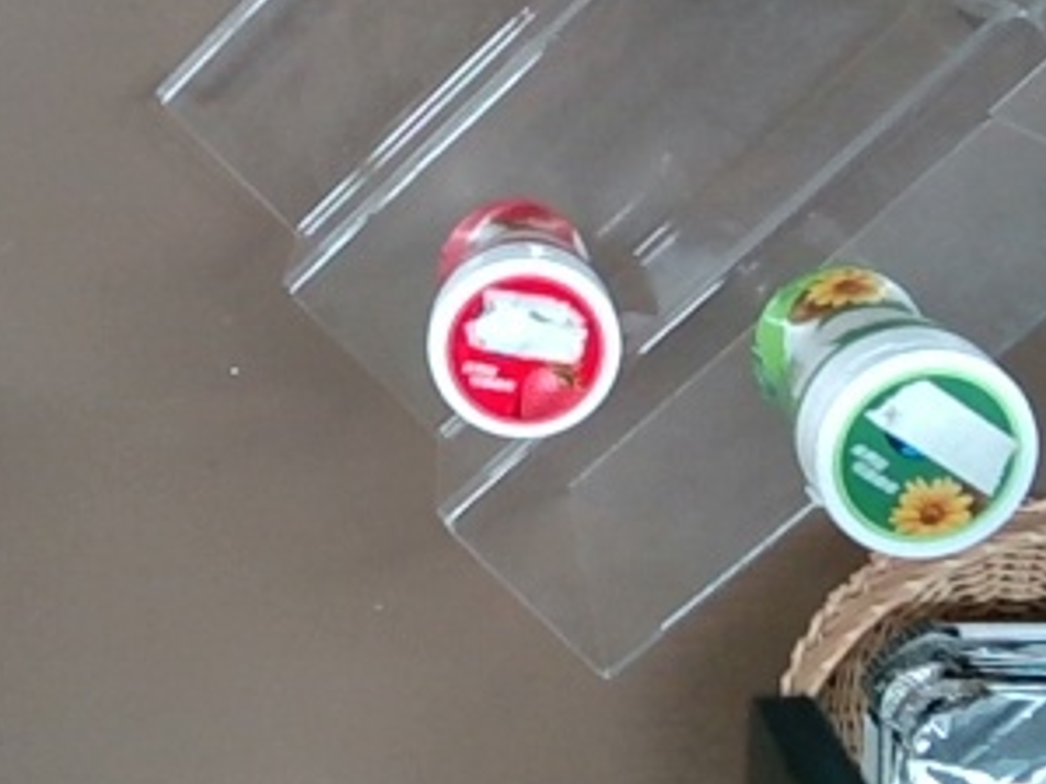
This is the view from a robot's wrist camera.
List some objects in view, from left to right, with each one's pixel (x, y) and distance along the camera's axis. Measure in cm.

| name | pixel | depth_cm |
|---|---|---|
| white red-labeled jar | [523, 334] | 38.3 |
| white red-labeled jar | [907, 432] | 32.3 |

